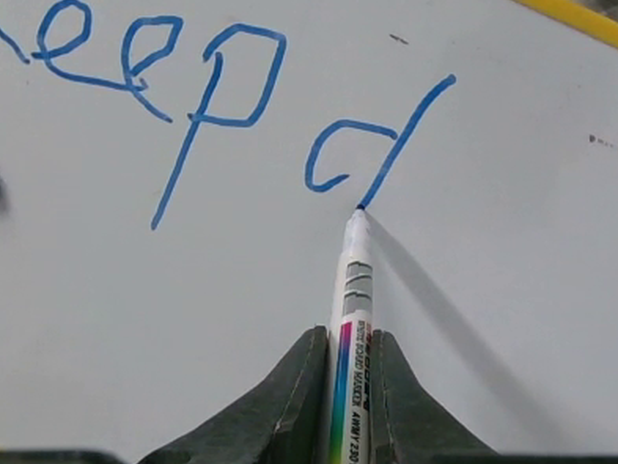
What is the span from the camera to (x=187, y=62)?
20.9 cm

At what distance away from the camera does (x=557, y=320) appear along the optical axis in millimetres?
196

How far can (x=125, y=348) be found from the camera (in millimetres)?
254

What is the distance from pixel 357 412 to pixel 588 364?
0.120m

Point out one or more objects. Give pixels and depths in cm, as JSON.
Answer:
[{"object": "white marker", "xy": [351, 368], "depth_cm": 12.5}]

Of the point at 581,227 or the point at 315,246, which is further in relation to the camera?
the point at 315,246

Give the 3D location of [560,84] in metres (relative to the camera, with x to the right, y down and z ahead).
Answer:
(0.072, -0.043, 0.175)

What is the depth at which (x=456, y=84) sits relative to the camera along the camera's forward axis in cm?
18.4

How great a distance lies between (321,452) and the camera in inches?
4.15

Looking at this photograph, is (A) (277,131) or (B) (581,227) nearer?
(B) (581,227)

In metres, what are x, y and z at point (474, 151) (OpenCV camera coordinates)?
(0.051, -0.025, 0.188)

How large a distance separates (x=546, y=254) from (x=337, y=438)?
11.3 cm

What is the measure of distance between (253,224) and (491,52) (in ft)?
0.316

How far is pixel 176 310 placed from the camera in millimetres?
241

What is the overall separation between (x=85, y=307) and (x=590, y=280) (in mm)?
190

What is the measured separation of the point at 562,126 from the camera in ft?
0.583

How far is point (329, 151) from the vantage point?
20.3 cm
